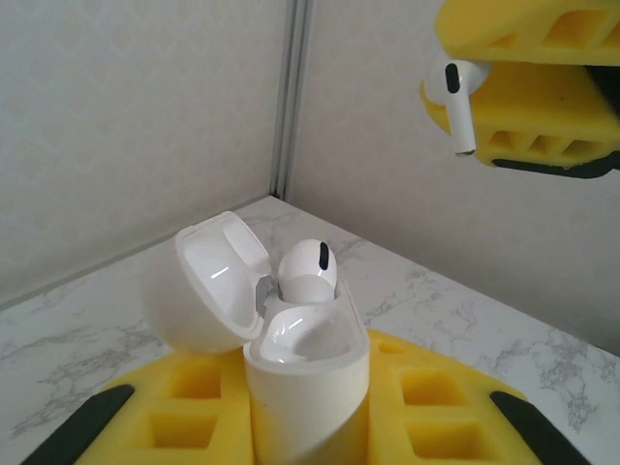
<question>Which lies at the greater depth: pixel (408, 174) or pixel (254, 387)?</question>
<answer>pixel (408, 174)</answer>
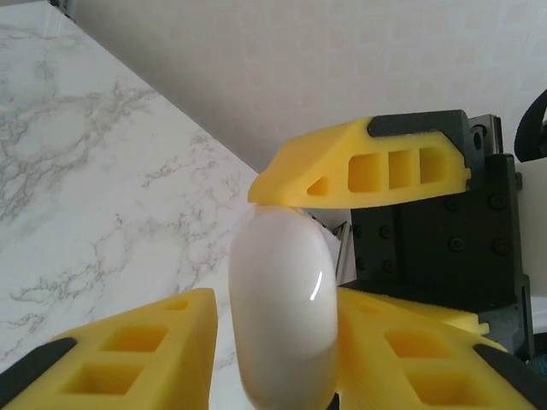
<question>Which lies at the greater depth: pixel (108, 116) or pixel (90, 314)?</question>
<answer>pixel (108, 116)</answer>
